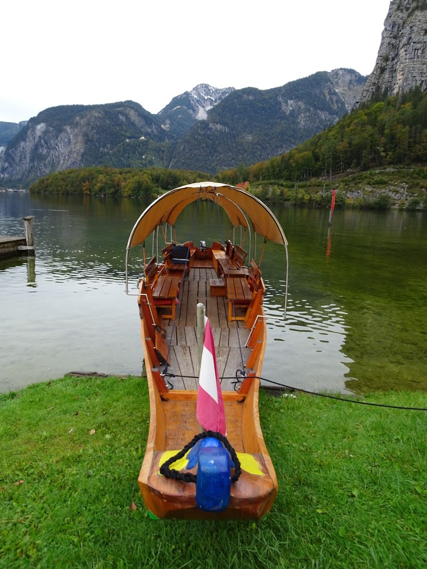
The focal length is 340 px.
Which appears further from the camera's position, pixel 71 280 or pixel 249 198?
pixel 71 280

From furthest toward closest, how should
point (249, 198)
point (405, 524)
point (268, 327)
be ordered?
point (268, 327)
point (249, 198)
point (405, 524)

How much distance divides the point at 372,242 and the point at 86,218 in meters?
34.8

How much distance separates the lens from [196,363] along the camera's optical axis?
670 centimetres

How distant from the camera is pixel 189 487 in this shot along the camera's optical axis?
2965mm

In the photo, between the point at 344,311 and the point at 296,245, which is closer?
the point at 344,311

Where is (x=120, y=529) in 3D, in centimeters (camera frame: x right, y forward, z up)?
(-94, 348, -249)

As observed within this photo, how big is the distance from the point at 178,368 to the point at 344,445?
309cm

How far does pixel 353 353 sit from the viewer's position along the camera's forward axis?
387 inches

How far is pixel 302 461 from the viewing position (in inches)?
179

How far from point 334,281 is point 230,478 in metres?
16.8

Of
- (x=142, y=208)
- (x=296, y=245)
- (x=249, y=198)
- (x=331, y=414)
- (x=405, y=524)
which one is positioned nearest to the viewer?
(x=405, y=524)

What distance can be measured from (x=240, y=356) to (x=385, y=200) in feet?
275

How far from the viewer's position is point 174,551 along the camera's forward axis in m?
3.23

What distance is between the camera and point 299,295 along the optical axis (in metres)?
15.5

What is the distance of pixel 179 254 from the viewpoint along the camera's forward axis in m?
12.7

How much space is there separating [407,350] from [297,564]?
8.54m

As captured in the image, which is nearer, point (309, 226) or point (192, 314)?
point (192, 314)

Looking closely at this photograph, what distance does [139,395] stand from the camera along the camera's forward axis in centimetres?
643

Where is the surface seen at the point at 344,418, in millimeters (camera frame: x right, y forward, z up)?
(2152, 5621, -2203)

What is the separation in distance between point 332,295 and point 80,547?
1428cm

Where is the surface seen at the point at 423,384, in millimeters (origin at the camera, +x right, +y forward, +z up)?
(4944, 8070, -2360)

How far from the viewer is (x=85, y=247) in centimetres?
2595
